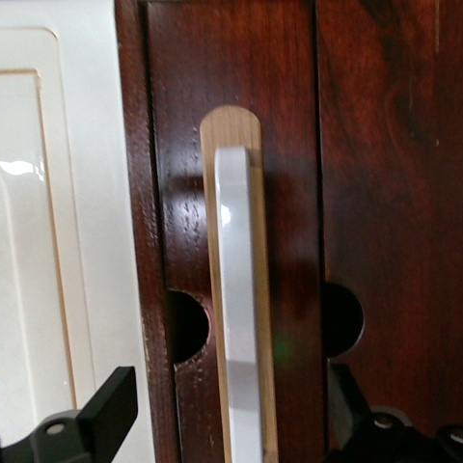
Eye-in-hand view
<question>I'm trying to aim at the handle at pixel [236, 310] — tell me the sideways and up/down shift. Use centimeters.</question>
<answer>Right: 0.4 cm / up: 2.1 cm.</answer>
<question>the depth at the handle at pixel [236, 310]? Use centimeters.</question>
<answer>Roughly 16.0 cm.</answer>
